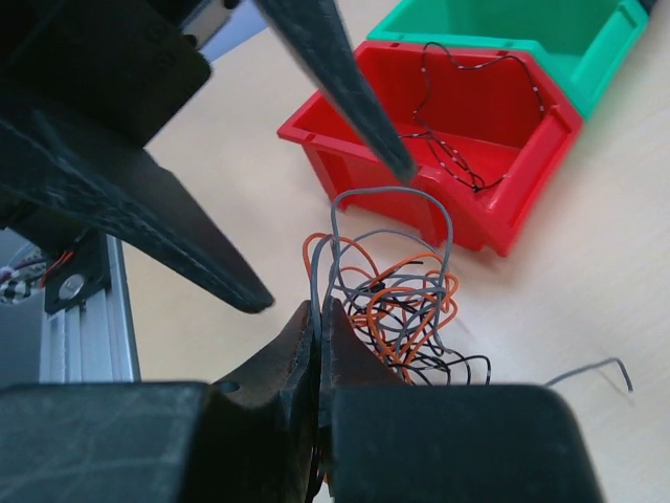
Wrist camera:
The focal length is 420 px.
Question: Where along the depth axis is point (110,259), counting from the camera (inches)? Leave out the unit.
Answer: 16.4

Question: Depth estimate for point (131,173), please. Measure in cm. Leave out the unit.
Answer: 11.3

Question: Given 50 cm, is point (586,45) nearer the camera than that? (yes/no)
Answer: Yes

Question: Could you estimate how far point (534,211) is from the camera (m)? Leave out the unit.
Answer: 0.290

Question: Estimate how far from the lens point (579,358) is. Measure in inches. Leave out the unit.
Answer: 8.9

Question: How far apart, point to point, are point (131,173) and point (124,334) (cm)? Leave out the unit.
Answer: 28.6

